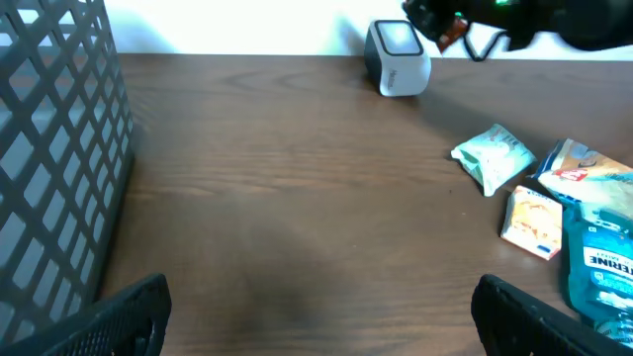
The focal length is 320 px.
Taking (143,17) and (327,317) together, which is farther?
(143,17)

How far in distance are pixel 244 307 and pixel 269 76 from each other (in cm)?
38.5

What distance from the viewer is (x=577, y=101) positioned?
22.97 inches

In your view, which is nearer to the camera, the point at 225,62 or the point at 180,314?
the point at 180,314

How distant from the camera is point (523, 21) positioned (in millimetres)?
265

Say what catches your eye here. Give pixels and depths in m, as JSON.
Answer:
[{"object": "scanner", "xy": [398, 60], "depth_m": 0.488}, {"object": "table", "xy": [277, 198], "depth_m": 0.367}]

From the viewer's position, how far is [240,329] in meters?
0.27

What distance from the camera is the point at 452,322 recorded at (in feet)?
0.95

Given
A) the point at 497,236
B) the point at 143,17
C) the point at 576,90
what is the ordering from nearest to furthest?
the point at 497,236 < the point at 143,17 < the point at 576,90

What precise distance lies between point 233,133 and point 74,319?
38.5 cm

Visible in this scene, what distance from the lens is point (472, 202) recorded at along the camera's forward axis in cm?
39.3

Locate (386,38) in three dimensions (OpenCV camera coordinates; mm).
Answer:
(106, -223, 507)

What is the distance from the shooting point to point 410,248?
33.9cm

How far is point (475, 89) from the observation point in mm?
576

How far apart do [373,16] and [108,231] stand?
524mm

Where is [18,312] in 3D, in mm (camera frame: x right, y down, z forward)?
(-159, 71, 169)

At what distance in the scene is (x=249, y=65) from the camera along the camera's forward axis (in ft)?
1.83

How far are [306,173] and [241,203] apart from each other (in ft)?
0.29
